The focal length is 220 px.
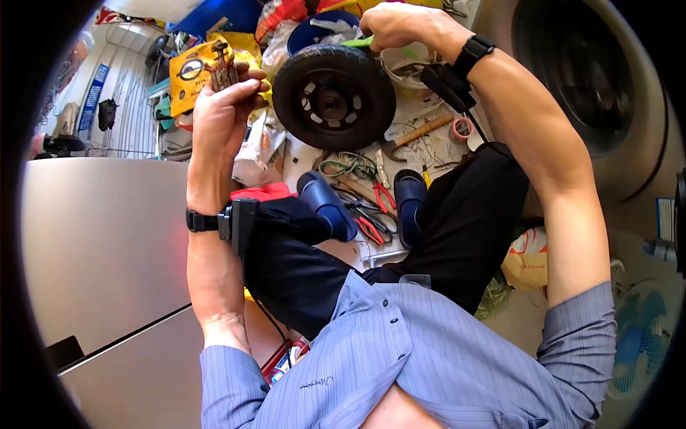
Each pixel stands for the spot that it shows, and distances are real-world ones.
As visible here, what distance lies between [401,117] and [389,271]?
57.0 cm

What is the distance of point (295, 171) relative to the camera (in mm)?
853

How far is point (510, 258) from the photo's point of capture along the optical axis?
57.8cm

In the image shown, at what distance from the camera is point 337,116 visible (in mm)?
640

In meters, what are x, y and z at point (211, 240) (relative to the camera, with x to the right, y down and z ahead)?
(-0.176, 0.022, 0.222)

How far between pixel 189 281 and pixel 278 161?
67.4cm

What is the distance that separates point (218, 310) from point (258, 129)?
2.095ft

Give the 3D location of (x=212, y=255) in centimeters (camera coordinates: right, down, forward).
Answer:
(-17.9, 4.2, 22.7)

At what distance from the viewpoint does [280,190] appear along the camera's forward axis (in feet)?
2.530

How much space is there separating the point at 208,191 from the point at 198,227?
4.6 centimetres

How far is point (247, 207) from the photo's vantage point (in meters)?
0.227

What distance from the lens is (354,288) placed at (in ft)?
1.297

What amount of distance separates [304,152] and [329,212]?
32.7 centimetres

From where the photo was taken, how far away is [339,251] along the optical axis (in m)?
0.840

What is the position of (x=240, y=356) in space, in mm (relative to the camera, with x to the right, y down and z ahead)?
(-141, 163, 201)

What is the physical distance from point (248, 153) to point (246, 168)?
9.1 cm

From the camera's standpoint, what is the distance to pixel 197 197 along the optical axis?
207 mm

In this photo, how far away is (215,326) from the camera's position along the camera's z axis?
0.756ft
